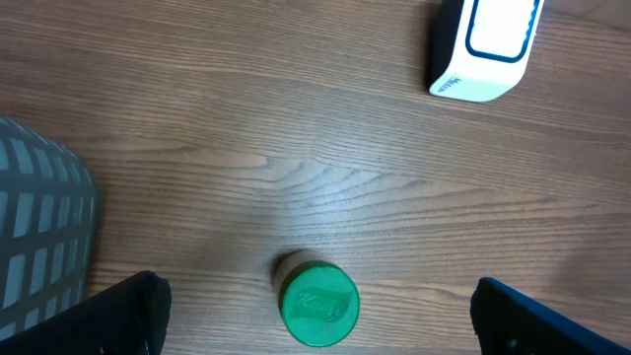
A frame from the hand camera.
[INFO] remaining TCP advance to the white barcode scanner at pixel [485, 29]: 289 millimeters
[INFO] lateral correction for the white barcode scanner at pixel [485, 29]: right
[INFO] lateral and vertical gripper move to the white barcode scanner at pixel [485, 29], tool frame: right: 173 millimeters and up: 67 millimeters
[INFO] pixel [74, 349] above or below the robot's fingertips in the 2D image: below
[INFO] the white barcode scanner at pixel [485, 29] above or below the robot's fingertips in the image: above
